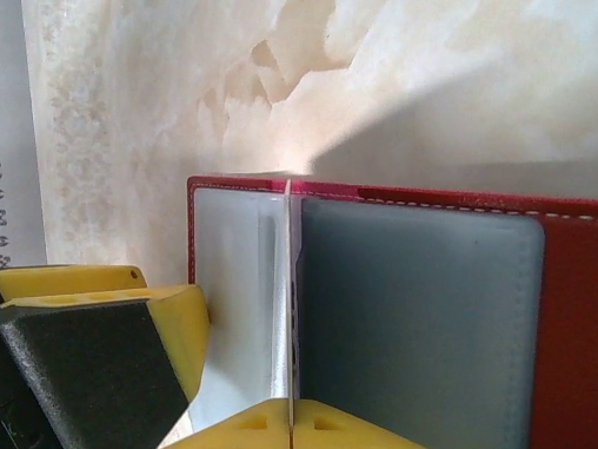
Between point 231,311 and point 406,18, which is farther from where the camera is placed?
point 231,311

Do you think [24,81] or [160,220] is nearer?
[160,220]

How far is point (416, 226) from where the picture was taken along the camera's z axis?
88 millimetres

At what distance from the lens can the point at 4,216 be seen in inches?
22.68

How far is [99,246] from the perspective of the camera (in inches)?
13.00

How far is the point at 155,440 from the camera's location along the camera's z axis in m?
0.131

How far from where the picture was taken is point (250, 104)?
0.496 ft

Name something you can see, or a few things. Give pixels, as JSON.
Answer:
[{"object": "thin dark card", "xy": [290, 291]}]

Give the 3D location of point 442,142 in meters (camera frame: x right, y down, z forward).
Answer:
(0.028, -0.016, 0.094)

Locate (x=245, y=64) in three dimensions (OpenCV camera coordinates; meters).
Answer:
(-0.017, -0.051, 0.152)

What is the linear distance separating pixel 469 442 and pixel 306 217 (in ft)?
0.199

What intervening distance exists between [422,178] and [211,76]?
0.338 ft

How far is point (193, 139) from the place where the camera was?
0.187 metres

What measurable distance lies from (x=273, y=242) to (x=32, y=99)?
1.749ft

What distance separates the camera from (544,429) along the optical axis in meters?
0.070

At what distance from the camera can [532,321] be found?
71mm

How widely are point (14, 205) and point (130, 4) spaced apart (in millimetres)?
452

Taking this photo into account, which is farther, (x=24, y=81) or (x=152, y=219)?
(x=24, y=81)
